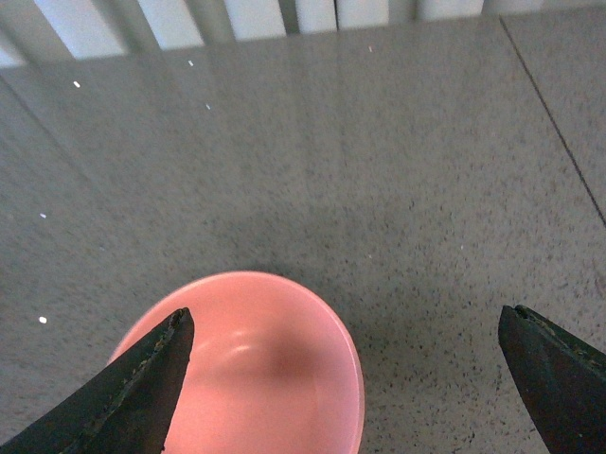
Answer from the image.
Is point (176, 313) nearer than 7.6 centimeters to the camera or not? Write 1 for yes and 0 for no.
0
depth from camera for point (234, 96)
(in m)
0.415 meters
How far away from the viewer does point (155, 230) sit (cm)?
32.5 centimeters
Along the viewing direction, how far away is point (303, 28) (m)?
0.460 meters
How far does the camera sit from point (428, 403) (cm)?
22.0 centimeters
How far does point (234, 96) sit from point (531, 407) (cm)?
40.1 centimeters
